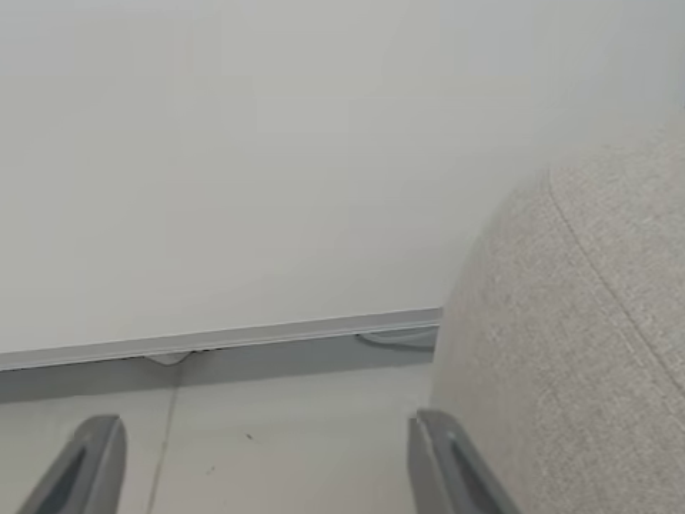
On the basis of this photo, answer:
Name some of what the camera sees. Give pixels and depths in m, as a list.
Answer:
- white wheeled panel [56,86]: 0.548 m

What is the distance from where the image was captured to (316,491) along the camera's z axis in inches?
23.36

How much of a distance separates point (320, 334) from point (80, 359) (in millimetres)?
244

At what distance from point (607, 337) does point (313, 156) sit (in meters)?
0.408

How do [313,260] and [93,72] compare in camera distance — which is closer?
[93,72]

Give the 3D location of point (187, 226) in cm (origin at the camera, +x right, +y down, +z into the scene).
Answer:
(-13.7, -2.7, 61.8)

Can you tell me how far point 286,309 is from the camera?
0.672 m

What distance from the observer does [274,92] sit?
57.2 cm

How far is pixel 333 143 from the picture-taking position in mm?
598

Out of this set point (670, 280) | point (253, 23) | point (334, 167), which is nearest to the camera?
point (670, 280)

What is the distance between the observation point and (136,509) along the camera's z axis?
0.580 meters

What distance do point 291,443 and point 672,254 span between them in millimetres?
474

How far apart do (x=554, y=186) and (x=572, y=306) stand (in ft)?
0.258

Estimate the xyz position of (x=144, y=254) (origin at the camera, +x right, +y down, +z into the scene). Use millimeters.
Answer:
(-180, -3, 627)

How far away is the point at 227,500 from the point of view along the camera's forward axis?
1.926 feet

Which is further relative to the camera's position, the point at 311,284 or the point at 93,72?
the point at 311,284

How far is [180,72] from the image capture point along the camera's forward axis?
1.822 feet

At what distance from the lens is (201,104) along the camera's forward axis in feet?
1.867
